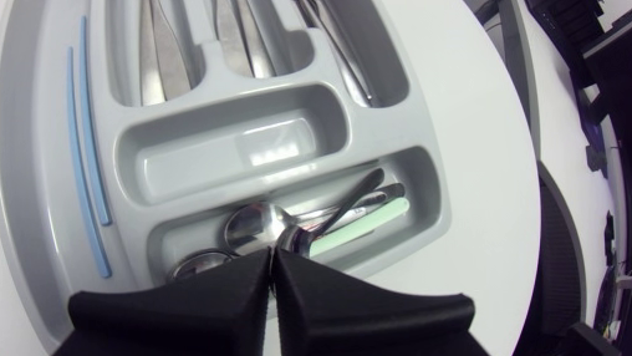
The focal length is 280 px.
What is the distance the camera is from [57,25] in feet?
0.450

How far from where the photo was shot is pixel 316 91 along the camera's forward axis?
0.532ft

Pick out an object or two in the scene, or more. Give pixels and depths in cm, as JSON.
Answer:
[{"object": "spoons", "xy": [263, 225], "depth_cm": 15.9}]

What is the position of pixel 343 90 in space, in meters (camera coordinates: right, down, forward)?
(0.017, -0.052, 0.162)

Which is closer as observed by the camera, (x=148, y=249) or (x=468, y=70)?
(x=148, y=249)

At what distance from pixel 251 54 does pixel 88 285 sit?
0.198 m

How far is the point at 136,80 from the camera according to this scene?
0.518 ft

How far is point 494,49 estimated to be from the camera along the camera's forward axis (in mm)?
335

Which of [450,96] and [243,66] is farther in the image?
[450,96]

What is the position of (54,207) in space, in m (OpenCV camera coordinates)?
(-0.169, 0.019, 0.125)

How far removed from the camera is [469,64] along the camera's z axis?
29.2cm

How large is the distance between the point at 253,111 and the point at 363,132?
0.217 ft

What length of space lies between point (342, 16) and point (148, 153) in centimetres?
18.7

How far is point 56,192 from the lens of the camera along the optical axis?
12.7 centimetres

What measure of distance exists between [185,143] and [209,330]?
0.141 metres

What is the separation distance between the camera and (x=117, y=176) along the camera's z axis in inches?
4.40

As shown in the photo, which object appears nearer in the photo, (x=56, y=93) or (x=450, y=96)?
(x=56, y=93)

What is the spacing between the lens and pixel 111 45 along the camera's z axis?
124 millimetres
